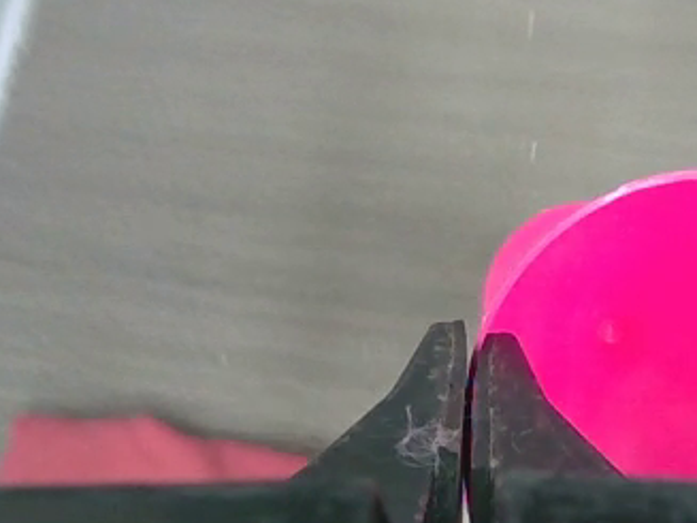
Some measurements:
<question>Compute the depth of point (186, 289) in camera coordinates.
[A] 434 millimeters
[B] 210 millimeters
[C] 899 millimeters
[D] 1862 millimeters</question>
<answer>[A] 434 millimeters</answer>
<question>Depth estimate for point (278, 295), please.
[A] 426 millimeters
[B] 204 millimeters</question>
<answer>[A] 426 millimeters</answer>
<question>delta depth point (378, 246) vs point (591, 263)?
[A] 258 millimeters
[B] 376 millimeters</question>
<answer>[A] 258 millimeters</answer>
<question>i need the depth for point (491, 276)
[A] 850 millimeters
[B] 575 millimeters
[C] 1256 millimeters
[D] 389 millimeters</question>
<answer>[D] 389 millimeters</answer>
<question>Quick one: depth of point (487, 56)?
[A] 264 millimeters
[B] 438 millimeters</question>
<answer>[B] 438 millimeters</answer>
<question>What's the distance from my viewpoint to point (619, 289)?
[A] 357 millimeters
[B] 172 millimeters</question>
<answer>[B] 172 millimeters</answer>
